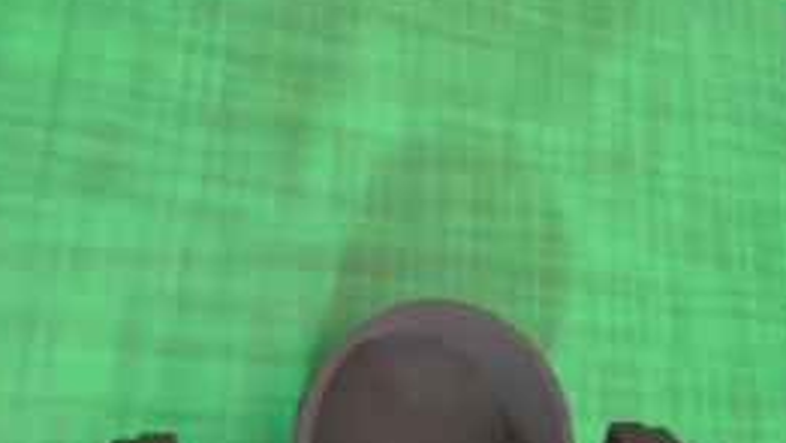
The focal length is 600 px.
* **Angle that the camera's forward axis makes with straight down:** 26°
